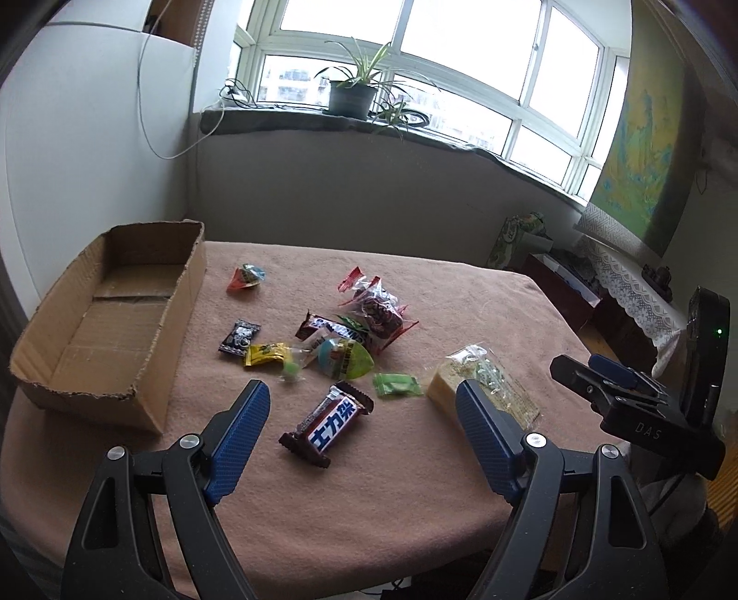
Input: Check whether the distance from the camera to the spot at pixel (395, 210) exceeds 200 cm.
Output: no
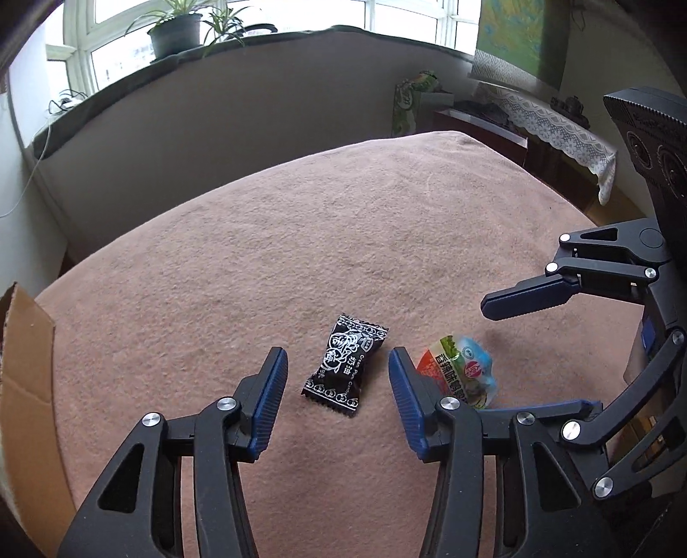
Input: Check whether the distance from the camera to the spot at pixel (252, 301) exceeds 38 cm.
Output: no
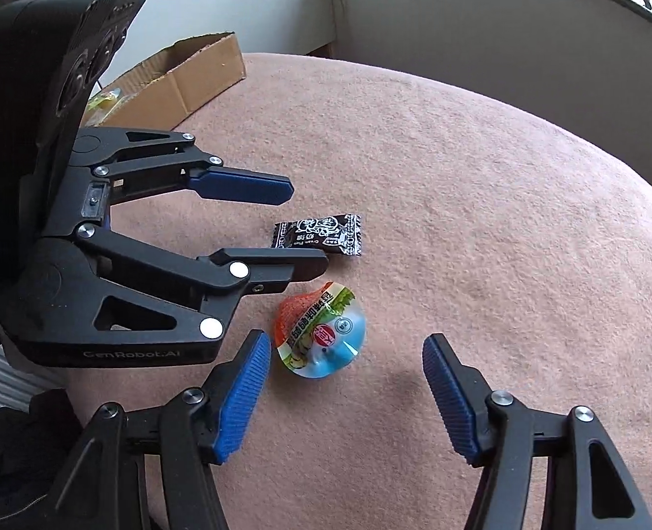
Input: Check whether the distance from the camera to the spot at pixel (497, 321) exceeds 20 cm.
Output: no
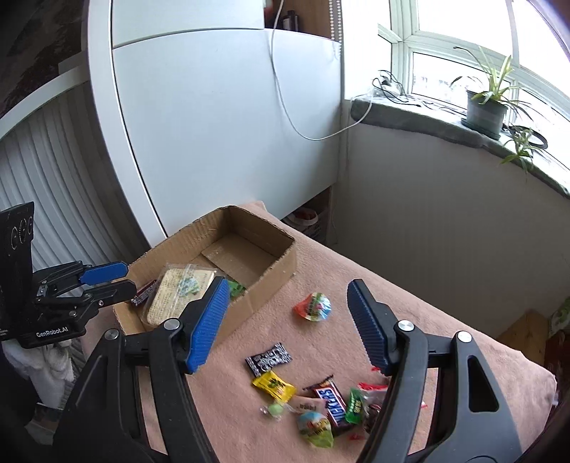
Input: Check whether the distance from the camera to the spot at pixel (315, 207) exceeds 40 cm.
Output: yes
